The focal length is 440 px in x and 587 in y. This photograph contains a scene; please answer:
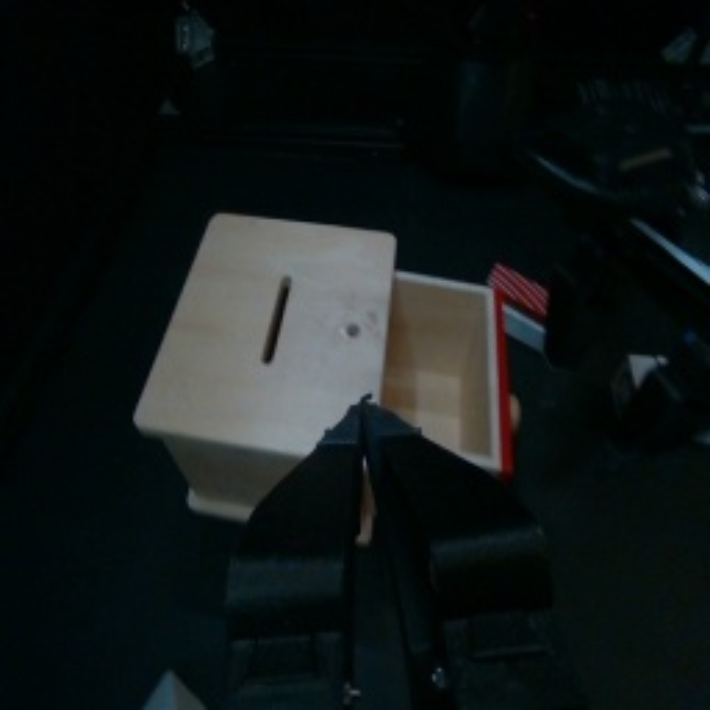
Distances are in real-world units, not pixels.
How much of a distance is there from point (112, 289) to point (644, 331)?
558mm

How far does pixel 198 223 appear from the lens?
51.8 centimetres

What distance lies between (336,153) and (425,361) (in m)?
0.285

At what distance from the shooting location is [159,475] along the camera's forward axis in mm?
375

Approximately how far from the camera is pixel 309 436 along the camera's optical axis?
266 mm

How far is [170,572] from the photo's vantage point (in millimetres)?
338

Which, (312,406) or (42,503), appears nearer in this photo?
(312,406)

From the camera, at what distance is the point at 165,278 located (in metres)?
0.478

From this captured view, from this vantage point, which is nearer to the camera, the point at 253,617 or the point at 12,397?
the point at 253,617

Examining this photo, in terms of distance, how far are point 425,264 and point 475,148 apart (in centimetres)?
13.8

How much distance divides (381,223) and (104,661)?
40.5cm

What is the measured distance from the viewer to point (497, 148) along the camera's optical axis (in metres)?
0.523

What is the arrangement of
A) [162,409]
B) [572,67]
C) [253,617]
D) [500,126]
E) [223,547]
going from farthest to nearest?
[572,67]
[500,126]
[223,547]
[162,409]
[253,617]

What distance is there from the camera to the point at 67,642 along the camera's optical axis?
31.7 centimetres

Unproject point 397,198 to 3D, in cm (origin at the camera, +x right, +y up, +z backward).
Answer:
(5.0, 14.6, -52.9)

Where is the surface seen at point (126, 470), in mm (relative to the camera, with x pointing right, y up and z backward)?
(-201, -73, -378)

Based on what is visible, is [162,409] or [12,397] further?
[12,397]

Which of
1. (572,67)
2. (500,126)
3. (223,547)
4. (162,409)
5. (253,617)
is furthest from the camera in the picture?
(572,67)

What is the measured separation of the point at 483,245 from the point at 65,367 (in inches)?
17.71

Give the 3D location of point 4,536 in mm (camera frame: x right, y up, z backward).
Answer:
(-289, -110, -353)

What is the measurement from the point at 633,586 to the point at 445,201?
35.3 cm

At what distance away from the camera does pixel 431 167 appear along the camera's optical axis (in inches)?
21.68

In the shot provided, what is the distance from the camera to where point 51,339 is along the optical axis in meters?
0.431
